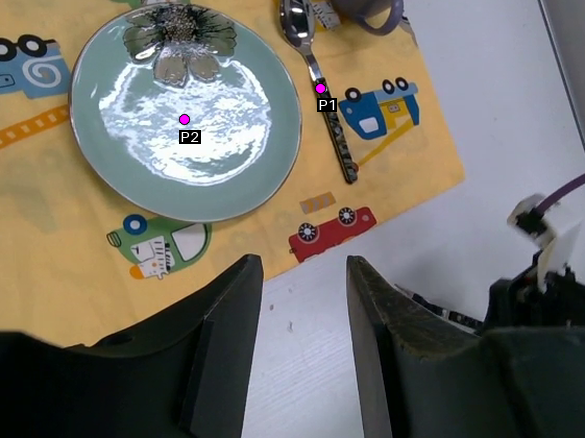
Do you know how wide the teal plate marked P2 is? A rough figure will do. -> About 20 cm across.
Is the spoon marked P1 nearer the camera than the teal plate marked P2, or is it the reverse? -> That would be the teal plate.
